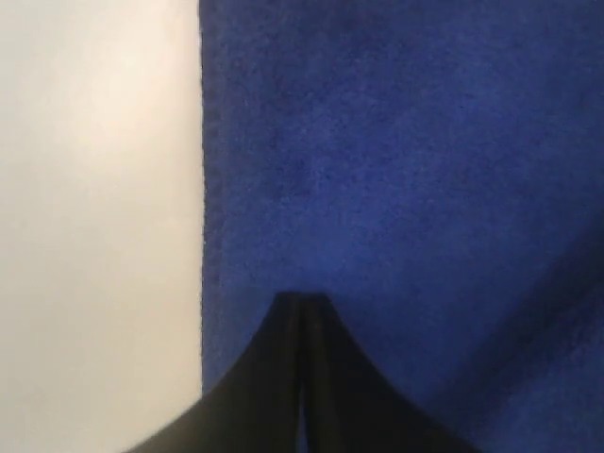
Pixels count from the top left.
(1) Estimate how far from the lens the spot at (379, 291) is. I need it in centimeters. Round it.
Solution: Looks like 12 cm.
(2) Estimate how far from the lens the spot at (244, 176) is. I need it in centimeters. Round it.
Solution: Looks like 12 cm.
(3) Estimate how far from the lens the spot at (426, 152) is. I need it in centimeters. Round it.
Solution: Looks like 12 cm.
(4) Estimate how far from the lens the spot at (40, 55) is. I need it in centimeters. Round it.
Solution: Looks like 13 cm.
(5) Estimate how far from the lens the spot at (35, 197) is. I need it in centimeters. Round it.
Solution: Looks like 13 cm.
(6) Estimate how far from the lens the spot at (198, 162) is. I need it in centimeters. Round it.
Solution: Looks like 13 cm.
